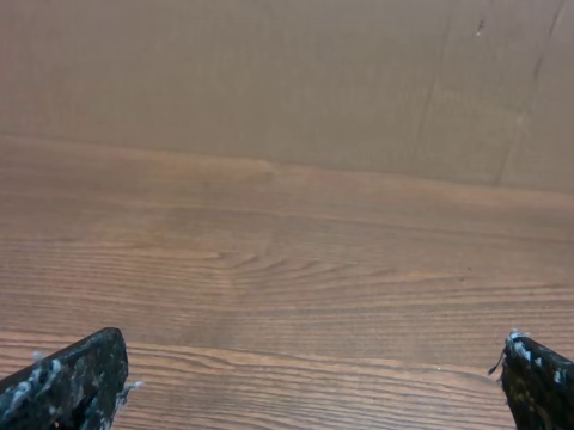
Depth reading at the surface at (172, 198)? (in centimetres)
Approximately 50.0 cm.
How do the surface at (443, 48) and the surface at (429, 360) compare, which is closer to the camera?
The surface at (429, 360), I think.
Depth of the surface at (572, 128) from the viewer? (in centimetres)
I'd estimate 55.8 cm.
Checking: how far is the surface at (425, 367) from the surface at (71, 43)? (in centimetres)
The distance is about 61.5 cm.
